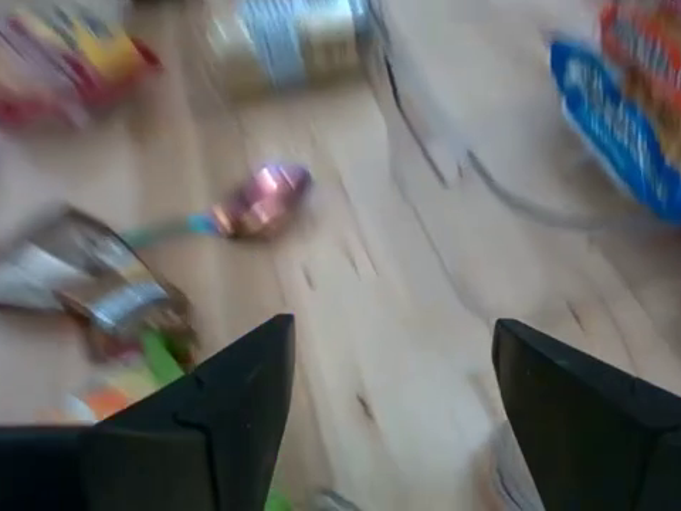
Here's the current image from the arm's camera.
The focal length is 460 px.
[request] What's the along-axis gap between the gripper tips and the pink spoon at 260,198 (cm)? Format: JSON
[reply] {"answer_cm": 16.5}
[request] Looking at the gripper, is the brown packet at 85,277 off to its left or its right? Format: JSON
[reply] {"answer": "left"}
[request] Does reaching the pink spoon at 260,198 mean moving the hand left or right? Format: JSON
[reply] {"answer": "left"}
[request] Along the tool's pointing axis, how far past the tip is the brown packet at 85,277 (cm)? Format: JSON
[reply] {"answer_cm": 12.1}
